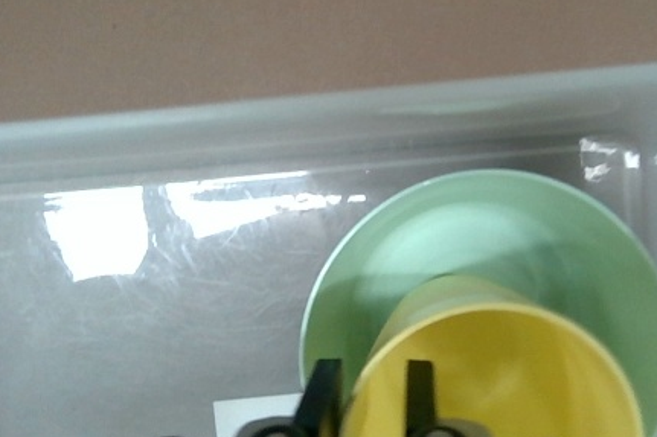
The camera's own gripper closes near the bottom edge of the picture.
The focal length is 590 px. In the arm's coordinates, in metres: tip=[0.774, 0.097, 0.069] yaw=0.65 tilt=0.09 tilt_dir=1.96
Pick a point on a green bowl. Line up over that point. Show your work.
Green bowl: at (525, 248)
Spot straight below the gripper: (371, 418)
Gap right in the image ≈ 0.055 m
Gap up in the image ≈ 0.041 m
Image right, in the arm's axes = (cos(yaw), sin(yaw)) = (cos(0.65), sin(0.65)) = (0.796, 0.605)
Image up, in the arm's axes = (-sin(yaw), cos(yaw)) = (-0.605, 0.796)
Move = gap right × image right + gap up × image up = 0.055 × (0.796, 0.605) + 0.041 × (-0.605, 0.796) = (0.019, 0.066) m
Goal = tip + move = (0.774, 0.097) + (0.019, 0.066) = (0.793, 0.163) m
Length of the move = √(0.019² + 0.066²) = 0.069 m
Lined up already (within 0.02 m)? 0.069 ≥ 0.02, so no
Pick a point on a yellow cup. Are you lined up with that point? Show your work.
Yellow cup: at (503, 408)
Spot straight below the gripper: (371, 418)
Gap right in the image ≈ 0.043 m
Gap up in the image ≈ -0.011 m
Image right, in the arm's axes = (cos(yaw), sin(yaw)) = (cos(0.65), sin(0.65)) = (0.796, 0.605)
Image up, in the arm's axes = (-sin(yaw), cos(yaw)) = (-0.605, 0.796)
Move = gap right × image right + gap up × image up = 0.043 × (0.796, 0.605) + (-0.011) × (-0.605, 0.796) = (0.041, 0.017) m
Goal = tip + move = (0.774, 0.097) + (0.041, 0.017) = (0.815, 0.114) m
Length of the move = √(0.041² + 0.017²) = 0.044 m
Lined up (within 0.02 m)? 0.044 ≥ 0.02, so no
